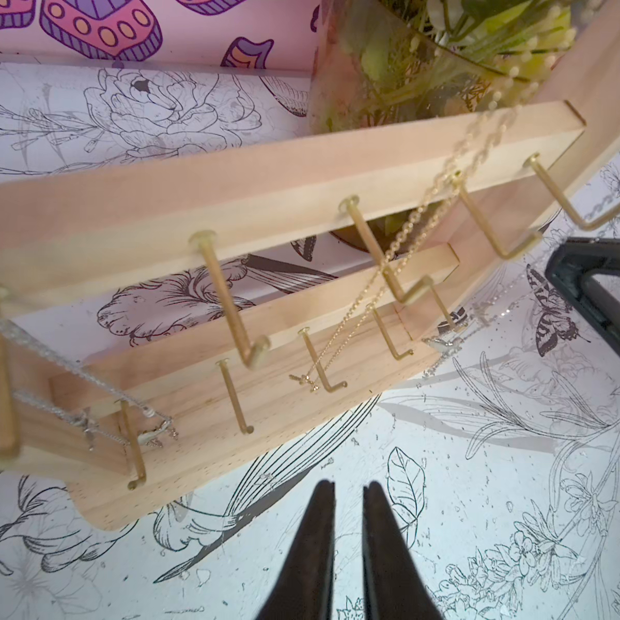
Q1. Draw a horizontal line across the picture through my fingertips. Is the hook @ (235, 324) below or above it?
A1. above

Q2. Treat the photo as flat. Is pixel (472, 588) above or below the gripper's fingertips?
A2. below

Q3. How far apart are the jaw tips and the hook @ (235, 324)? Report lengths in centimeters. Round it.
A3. 6cm

